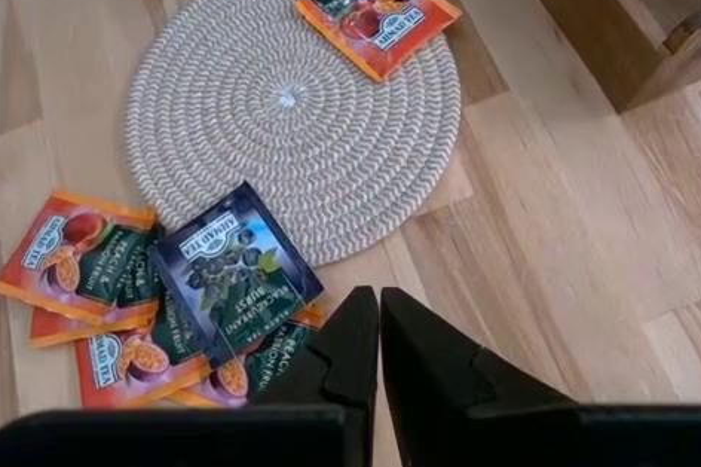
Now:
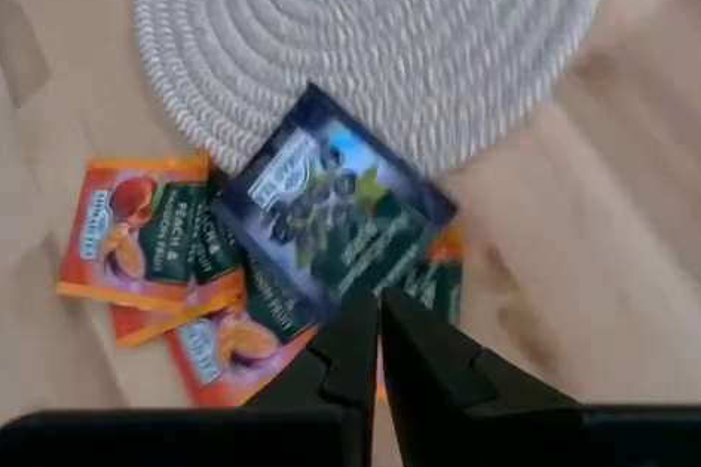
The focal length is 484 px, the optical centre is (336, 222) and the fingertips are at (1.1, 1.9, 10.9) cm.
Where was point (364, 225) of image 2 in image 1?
[257, 287]
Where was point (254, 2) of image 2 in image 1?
[221, 116]
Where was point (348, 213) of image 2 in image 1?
[248, 277]
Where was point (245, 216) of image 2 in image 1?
[172, 262]
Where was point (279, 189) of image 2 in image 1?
[203, 249]
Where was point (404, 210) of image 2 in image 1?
[287, 283]
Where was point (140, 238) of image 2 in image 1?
[81, 261]
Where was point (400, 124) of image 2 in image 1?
[299, 225]
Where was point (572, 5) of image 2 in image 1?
[422, 178]
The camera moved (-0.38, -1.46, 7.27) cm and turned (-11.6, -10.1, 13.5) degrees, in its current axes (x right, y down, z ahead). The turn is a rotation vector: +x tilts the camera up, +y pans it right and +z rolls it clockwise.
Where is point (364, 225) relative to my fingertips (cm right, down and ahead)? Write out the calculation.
Match in image 1: (257, 287)
Lens distortion: small
With the camera's turn undone = (257, 287) rotated by (11.6, 10.1, -13.5) degrees = (348, 195)
Parallax in y = 195 - 225 = -30 px
Pixels from centre = 195 - 222 = -27 px
Depth = (focal length × move down - pixels from centre × move ahead) / parallax = (484 × (-1.46) - (-27) × 7.27) / (-30) = (-706.64 - (-196.29)) / (-30) = -510.35 / (-30) = 17.0 cm
Right of the camera = (x - centre x) × depth / focal length = (364 - 336) × 17.0 / 484 = 1.0 cm
Down from the camera = (y - centre y) × depth / focal length = (225 - 222) × 17.0 / 484 = 0.1 cm
Offset = (right, down, depth) - fingertips = (1.0, 0.1, 17.0) - (1.1, 1.9, 10.9) = (-0.1, -1.8, 6.1) cm
Is that point where the fingertips would close? no
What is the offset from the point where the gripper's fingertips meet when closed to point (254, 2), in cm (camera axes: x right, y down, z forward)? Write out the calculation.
Match in image 1: (221, 116)
Lens distortion: small
With the camera's turn undone = (221, 116) rotated by (11.6, 10.1, -13.5) degrees = (270, 34)
Parallax in y = 34 - 2 = 32 px
Pixels from centre = 34 - 222 = -188 px
Depth = (focal length × move down - pixels from centre × move ahead) / parallax = (484 × (-1.46) - (-188) × 7.27) / 32 = (-706.64 - (-1366.76)) / 32 = 660.12 / 32 = 20.6 cm
Right of the camera = (x - centre x) × depth / focal length = (254 - 336) × 20.6 / 484 = -3.5 cm
Down from the camera = (y - centre y) × depth / focal length = (2 - 222) × 20.6 / 484 = -9.4 cm
Offset = (right, down, depth) - fingertips = (-3.5, -9.4, 20.6) - (1.1, 1.9, 10.9) = (-4.6, -11.3, 9.7) cm
Is that point where the fingertips would close? no
